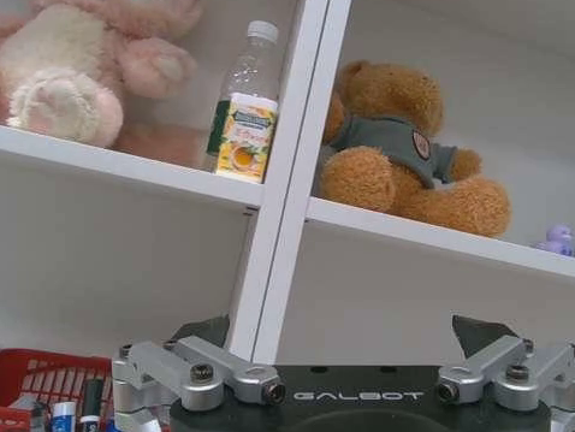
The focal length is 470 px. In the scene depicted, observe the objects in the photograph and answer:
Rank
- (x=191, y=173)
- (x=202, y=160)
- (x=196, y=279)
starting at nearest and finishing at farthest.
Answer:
1. (x=191, y=173)
2. (x=202, y=160)
3. (x=196, y=279)

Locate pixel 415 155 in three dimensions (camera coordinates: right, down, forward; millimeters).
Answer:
(145, -68, 523)

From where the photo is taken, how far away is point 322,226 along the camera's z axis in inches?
17.82

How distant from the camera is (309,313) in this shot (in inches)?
24.91

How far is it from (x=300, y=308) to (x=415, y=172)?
242 millimetres

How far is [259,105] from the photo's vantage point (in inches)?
16.60

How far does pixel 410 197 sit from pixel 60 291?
0.434 m

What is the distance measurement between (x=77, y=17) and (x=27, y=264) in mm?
295

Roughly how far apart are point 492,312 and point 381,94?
1.173ft

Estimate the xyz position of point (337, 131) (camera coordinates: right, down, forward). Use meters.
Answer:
(0.058, -0.097, 0.539)

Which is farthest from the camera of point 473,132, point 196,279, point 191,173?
point 473,132

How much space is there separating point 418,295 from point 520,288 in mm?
160

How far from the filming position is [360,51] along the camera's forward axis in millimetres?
650

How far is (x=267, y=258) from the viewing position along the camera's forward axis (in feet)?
1.271

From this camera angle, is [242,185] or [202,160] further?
[202,160]

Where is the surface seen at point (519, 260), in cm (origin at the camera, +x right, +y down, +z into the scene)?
(21.2, 4.1, 41.6)

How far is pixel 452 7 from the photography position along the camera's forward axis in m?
0.637

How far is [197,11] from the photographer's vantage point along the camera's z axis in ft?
1.828

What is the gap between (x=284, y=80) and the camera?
452mm

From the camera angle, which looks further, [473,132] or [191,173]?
[473,132]

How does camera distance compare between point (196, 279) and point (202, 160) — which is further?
point (196, 279)

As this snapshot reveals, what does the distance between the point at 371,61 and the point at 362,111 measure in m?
0.123

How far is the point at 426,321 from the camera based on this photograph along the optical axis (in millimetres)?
651
